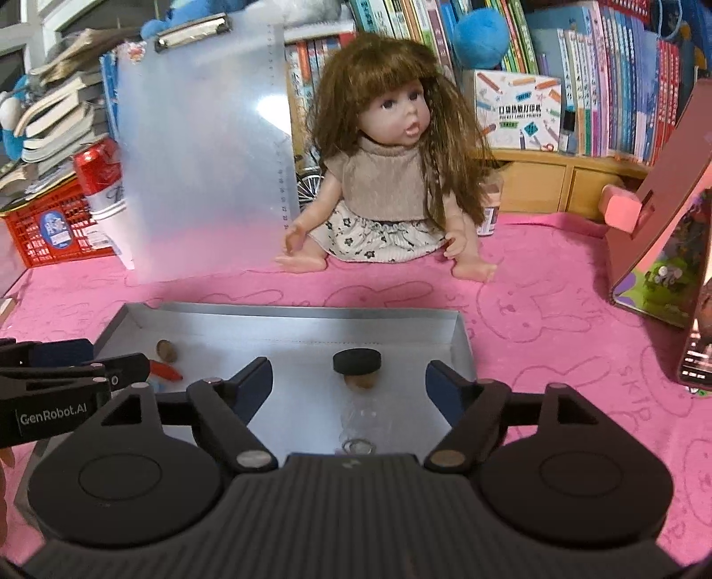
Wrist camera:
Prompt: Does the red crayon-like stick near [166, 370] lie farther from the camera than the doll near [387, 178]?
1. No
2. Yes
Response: 1. No

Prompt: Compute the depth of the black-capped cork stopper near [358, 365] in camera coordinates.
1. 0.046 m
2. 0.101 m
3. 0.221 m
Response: 3. 0.221 m

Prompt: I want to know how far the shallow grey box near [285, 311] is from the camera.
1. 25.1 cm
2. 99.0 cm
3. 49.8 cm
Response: 1. 25.1 cm

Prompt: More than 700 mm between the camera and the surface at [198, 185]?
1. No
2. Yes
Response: 1. No

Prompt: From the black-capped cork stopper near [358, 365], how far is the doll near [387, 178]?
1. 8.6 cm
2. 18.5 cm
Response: 2. 18.5 cm

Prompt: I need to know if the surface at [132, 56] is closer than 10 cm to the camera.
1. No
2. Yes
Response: 1. No

